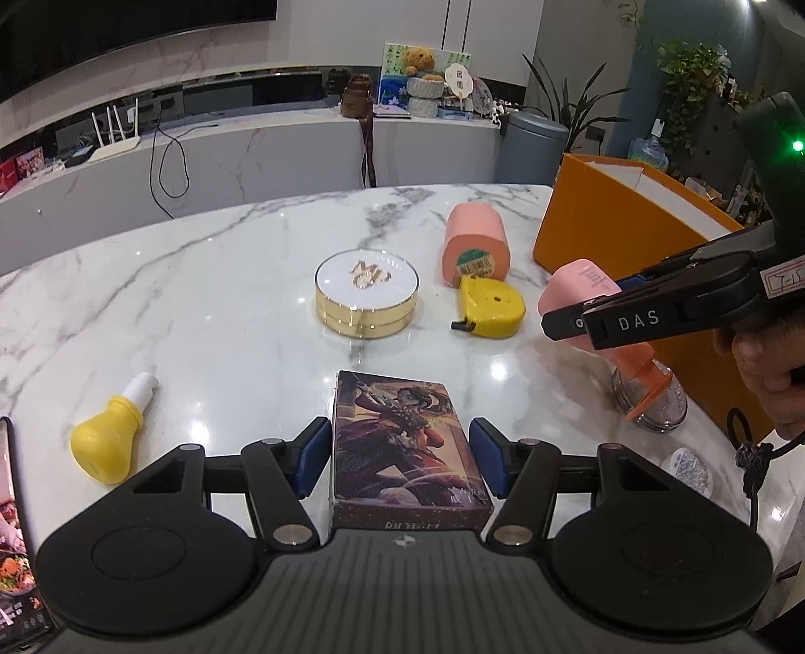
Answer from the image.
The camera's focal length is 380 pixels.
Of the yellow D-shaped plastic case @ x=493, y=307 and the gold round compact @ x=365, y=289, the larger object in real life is the gold round compact.
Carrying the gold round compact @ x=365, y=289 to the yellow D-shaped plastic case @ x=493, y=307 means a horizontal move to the right in the frame.
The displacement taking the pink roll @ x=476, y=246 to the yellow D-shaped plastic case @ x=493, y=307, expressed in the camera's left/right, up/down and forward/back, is 0.01 m right, 0.05 m down and 0.02 m back.
